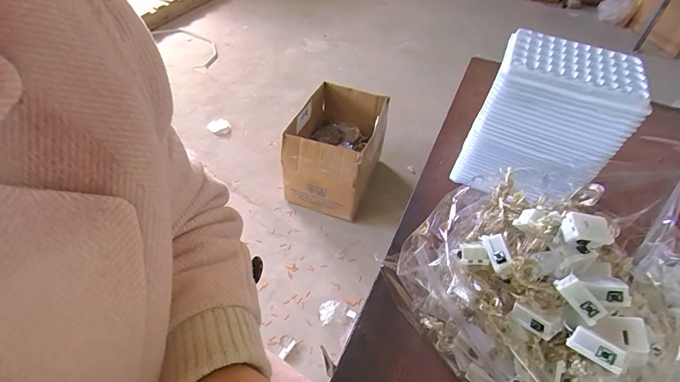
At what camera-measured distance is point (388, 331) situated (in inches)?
12.96

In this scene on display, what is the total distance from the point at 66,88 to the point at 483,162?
39.0cm

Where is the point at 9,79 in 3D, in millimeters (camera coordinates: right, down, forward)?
(-152, -51, 166)

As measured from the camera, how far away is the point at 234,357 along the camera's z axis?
0.774 ft

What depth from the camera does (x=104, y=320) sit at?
0.643 ft

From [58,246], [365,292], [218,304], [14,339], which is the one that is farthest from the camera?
[365,292]

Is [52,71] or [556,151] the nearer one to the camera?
[52,71]

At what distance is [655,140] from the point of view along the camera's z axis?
550mm

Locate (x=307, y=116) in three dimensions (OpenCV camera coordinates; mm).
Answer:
(-116, -271, 1308)

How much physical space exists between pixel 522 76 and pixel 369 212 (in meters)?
1.069

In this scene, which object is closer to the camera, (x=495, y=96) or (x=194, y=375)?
(x=194, y=375)

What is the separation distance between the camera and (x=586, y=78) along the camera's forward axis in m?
0.332

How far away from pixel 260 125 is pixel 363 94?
562mm

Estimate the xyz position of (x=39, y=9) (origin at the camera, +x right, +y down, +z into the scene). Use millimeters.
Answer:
(-149, -90, 178)

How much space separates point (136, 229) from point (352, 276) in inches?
39.42

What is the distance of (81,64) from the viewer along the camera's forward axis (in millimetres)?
189

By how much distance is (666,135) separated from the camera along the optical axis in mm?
556

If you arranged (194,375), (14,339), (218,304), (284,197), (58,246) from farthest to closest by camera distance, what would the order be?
(284,197) > (218,304) > (194,375) > (58,246) > (14,339)

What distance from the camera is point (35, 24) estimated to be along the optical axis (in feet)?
0.582

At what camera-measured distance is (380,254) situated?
1216mm

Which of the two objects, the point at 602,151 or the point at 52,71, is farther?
the point at 602,151

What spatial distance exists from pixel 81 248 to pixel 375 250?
108.3cm

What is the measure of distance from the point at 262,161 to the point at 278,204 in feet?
0.820
